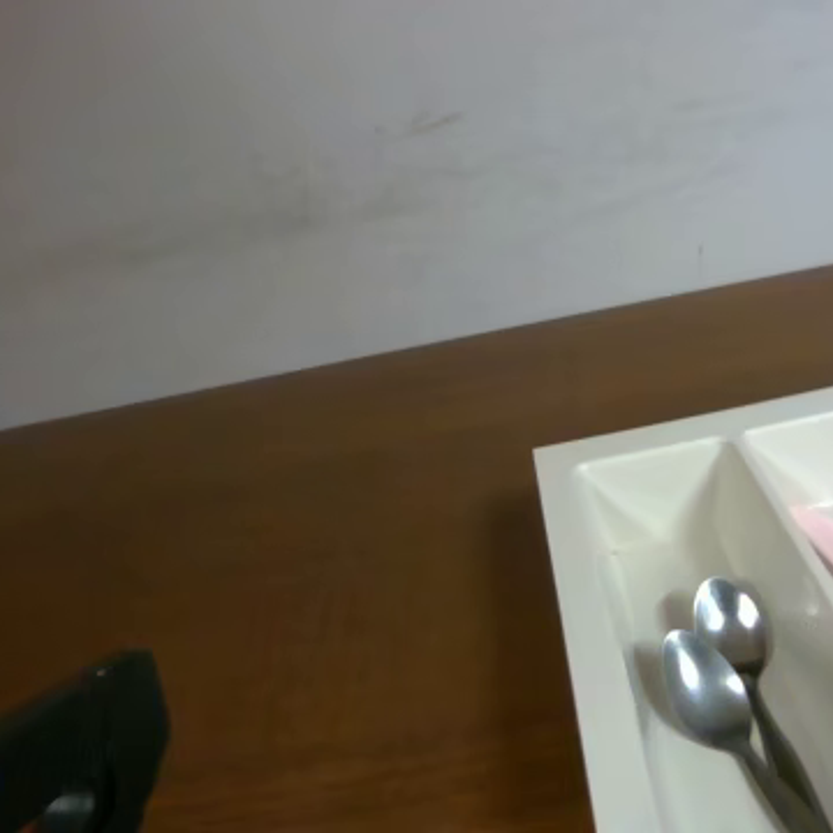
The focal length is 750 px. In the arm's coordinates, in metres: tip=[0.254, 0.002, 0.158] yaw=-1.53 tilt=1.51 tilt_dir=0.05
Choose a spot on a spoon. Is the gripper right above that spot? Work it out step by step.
Spoon: pixel (704, 683)
Where the gripper would land: below the picture
Offset right in the picture ≈ 0.037 m
Offset up in the picture ≈ 0.119 m
Picture right, in the arm's axes = (cos(yaw), sin(yaw)) = (cos(-1.53), sin(-1.53)) = (0.041, -0.999)
Picture up, in the arm's axes = (-sin(yaw), cos(yaw)) = (0.999, 0.041)
Move = offset right × picture right + offset up × picture up = 0.037 × (0.041, -0.999) + 0.119 × (0.999, 0.041) = (0.120, -0.032) m
Target = tip + move = (0.254, 0.002) + (0.120, -0.032) = (0.374, -0.030) m
Length of the move = √(0.120² + (-0.032)²) = 0.124 m
Lined up (within 0.02 m)? 0.124 ≥ 0.02, so no
